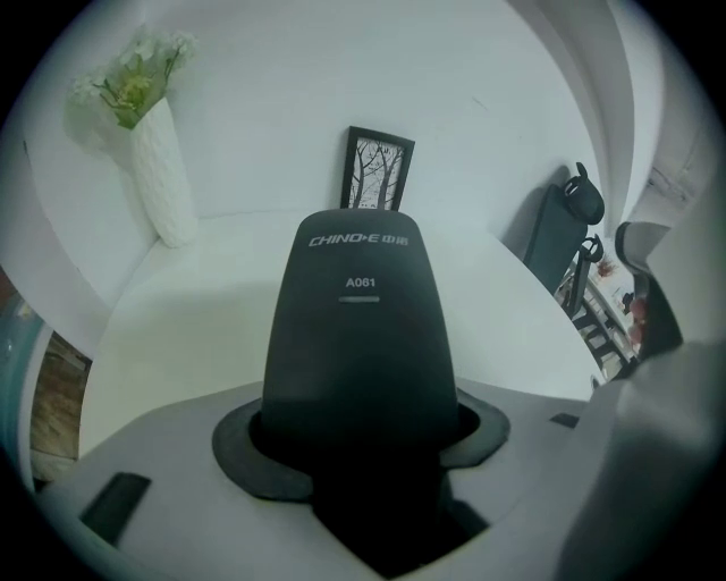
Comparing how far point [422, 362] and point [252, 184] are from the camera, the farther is point [252, 184].
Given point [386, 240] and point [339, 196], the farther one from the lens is point [339, 196].
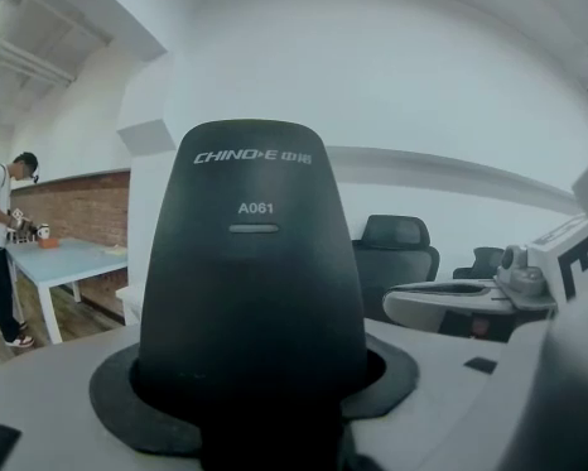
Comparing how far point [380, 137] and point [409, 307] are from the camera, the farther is point [380, 137].
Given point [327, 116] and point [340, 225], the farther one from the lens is point [327, 116].
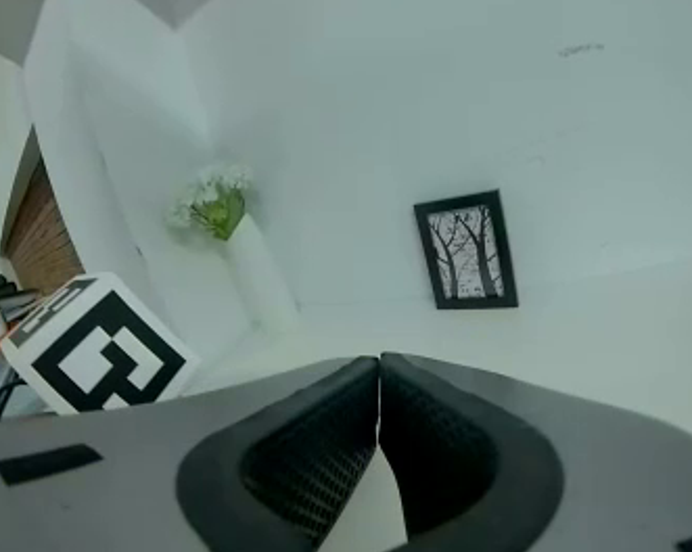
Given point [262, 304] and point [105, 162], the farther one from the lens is point [262, 304].
